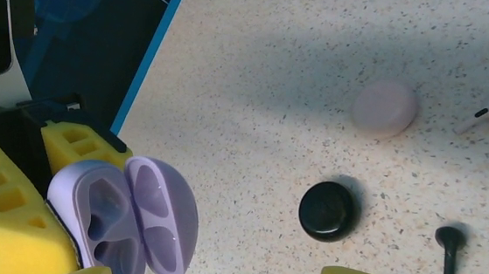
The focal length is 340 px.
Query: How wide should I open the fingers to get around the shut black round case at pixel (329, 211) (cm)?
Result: 4.5
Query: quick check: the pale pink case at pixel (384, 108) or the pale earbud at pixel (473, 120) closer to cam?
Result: pale earbud
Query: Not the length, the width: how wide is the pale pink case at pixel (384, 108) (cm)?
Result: 4.7
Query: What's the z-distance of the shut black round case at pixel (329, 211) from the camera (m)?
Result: 0.265
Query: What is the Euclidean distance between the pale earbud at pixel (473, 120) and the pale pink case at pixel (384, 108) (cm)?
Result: 5.7
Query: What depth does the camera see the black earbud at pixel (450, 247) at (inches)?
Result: 8.2
